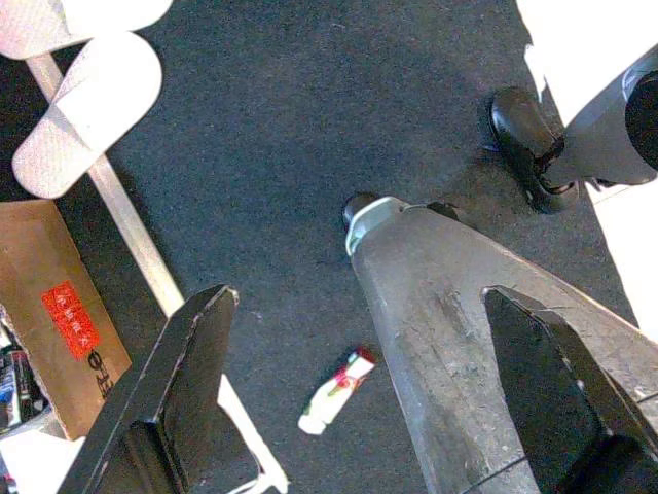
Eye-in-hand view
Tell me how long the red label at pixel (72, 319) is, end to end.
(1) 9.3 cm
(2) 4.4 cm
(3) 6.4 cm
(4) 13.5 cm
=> 1
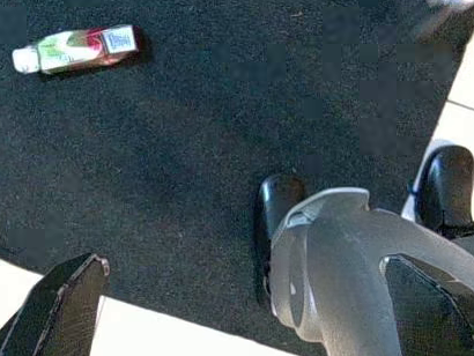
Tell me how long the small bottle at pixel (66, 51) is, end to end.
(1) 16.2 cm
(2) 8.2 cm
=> 1
